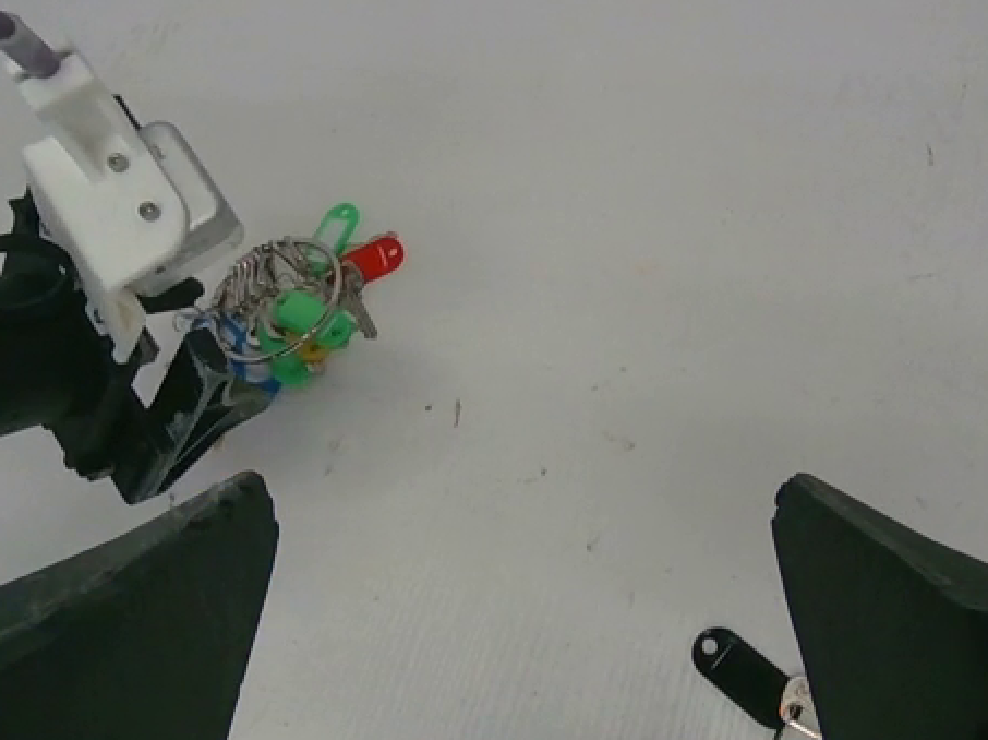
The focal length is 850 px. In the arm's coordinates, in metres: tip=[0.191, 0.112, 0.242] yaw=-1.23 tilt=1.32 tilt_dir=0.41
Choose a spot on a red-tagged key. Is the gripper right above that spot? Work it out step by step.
Red-tagged key: pixel (378, 258)
Spot straight below the gripper: (678, 653)
Error right in the image: about -0.152 m
Error up in the image: about 0.217 m
Image right, in the arm's axes = (cos(yaw), sin(yaw)) = (cos(-1.23), sin(-1.23)) = (0.334, -0.942)
Image up, in the arm's axes = (-sin(yaw), cos(yaw)) = (0.942, 0.334)
Move = error right * image right + error up * image up = -0.152 * (0.334, -0.942) + 0.217 * (0.942, 0.334) = (0.154, 0.216) m
New position = tip + move = (0.191, 0.112) + (0.154, 0.216) = (0.345, 0.328) m
Length of the move = sqrt(0.154^2 + 0.216^2) = 0.265 m
Lined up (within 0.02 m)? 0.265 >= 0.02, so no
